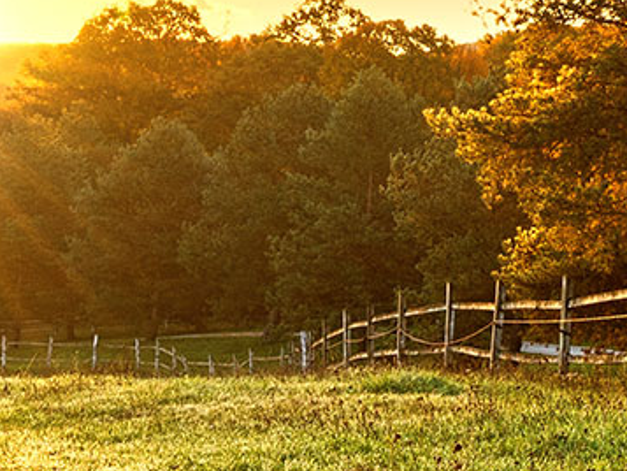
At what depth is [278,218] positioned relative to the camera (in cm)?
6595

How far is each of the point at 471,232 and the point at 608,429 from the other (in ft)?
135

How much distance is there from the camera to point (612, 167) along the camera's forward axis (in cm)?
2307

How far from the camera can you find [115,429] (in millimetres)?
10796

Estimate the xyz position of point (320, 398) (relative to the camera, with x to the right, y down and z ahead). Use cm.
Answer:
(11, 127, 1305)

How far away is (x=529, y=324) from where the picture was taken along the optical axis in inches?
756

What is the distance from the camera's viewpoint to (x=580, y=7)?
897 inches

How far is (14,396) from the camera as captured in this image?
15434mm

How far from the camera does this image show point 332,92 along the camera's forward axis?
3055 inches

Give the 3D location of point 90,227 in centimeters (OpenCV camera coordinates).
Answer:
(-853, -36, 6976)

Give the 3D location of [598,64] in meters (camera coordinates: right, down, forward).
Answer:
(3.89, -2.35, 21.97)

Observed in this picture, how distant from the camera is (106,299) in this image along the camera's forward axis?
6895 centimetres

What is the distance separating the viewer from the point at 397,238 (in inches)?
2255
